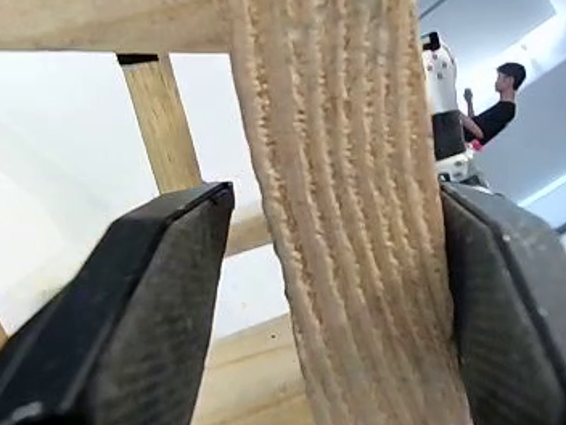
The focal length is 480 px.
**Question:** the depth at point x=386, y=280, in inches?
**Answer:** ~3 inches.

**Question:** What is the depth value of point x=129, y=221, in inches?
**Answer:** ~3 inches.

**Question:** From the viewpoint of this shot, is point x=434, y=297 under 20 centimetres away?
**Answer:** Yes.

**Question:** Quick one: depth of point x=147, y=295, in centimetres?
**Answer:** ~7 centimetres.

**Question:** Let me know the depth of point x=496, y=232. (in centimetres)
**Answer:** ~7 centimetres.

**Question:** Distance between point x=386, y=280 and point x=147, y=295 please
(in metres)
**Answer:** ~0.04 metres.

